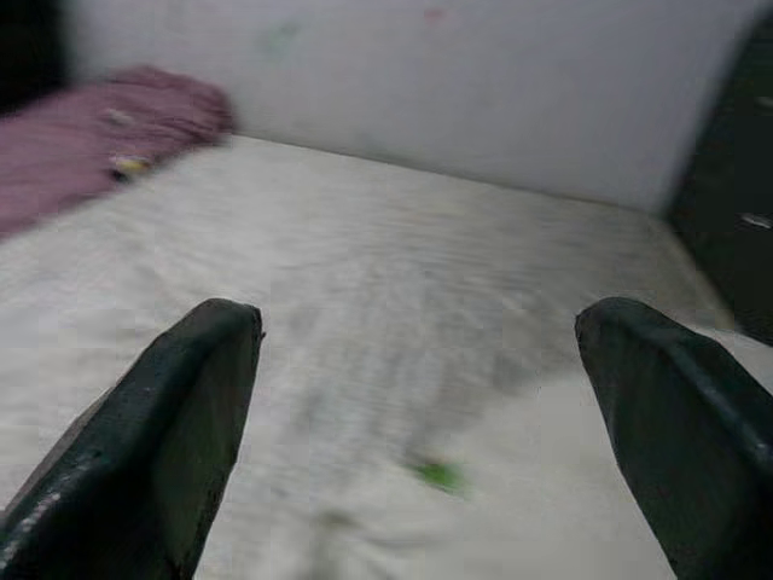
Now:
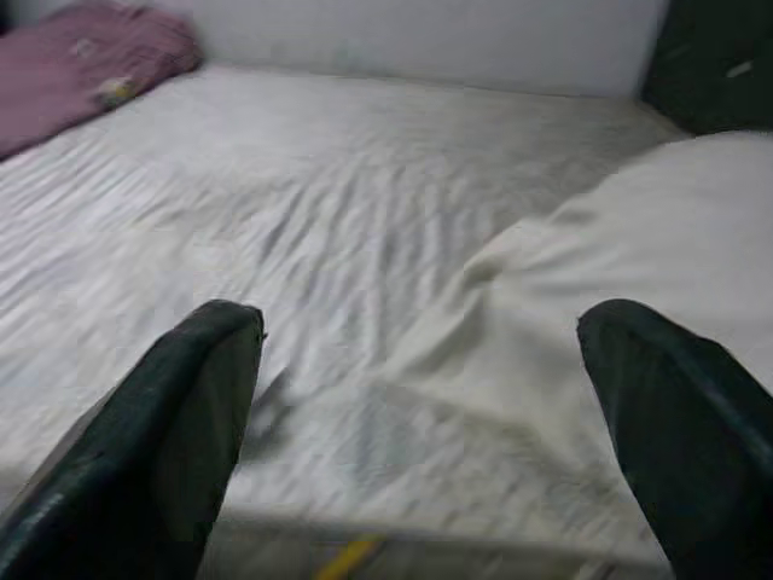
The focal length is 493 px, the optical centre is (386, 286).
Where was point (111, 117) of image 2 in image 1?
[114, 197]
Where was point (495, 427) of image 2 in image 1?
out of view
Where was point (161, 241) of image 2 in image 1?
[88, 371]
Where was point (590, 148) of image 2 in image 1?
[587, 280]
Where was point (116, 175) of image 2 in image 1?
[85, 275]
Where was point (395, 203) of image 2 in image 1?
[344, 343]
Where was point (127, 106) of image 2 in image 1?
[135, 184]
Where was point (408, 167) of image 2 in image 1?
[379, 292]
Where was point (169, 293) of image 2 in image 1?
hidden
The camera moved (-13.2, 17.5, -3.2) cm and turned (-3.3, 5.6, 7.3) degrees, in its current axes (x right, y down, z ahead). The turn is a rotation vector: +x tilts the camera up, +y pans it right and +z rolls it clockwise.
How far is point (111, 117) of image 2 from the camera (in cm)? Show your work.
Same point in image 1: (114, 197)
Lens distortion: small
Without the rotation = (114, 197) rotated by (3.3, -5.6, -7.3) degrees = (32, 202)
Disparity in y = 202 − 117 = 85 px
Pixels from centre = 202 − 286 = -84 px
Depth = (focal length × move down − pixels from centre × move ahead) / disparity = (493 × 17.5 − (-84) × (-3.2)) / 85 = (8627.5 − 268.8) / 85 = 8358.7 / 85 = 98.3 cm
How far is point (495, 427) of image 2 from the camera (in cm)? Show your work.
Same point in image 1: out of view, so can't triangulate
Estimated depth ≈ 38.6 cm
